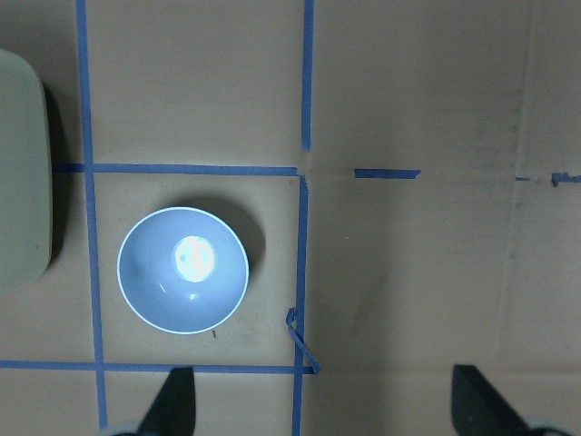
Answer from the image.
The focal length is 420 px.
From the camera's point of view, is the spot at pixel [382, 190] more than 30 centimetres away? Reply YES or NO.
YES.
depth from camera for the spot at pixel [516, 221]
About 47.7 centimetres.
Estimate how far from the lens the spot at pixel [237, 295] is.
About 45.0 centimetres.
